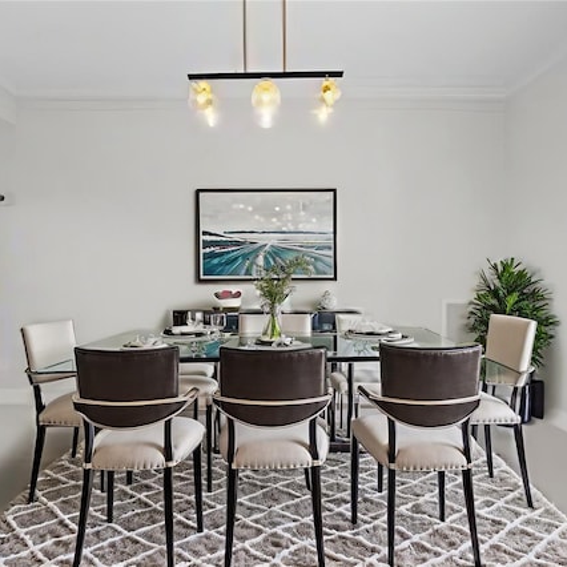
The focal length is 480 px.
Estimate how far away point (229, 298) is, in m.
4.387
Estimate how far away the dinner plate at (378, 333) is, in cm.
310.5
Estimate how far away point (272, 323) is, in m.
2.963
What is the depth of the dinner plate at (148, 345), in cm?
270.7
